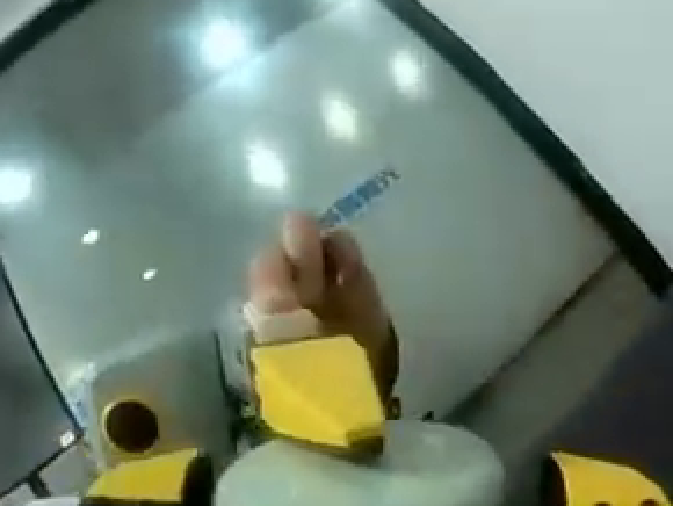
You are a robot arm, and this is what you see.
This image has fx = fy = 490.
(1) Quick check: how far is pixel column 486, row 395 from pixel column 590, row 140? Give it in inches. Round it.
Solution: 22
(2) what depth is pixel column 17, row 405 at
Give it in inches. Round it.
Solution: 25
(3) Report the depth value at pixel column 460, row 12. Give it in inches. Round it.
Solution: 39
(4) what's the real distance pixel column 541, row 33 to pixel column 460, row 12
Give it in inches. Round it.
Solution: 9
(5) What's the distance to pixel column 669, row 133 from the camera position? Give it in inches. Round it.
Solution: 28
(6) Where along the depth axis is pixel column 590, row 140, counting from the camera? Give it in inches. Round it.
Solution: 36
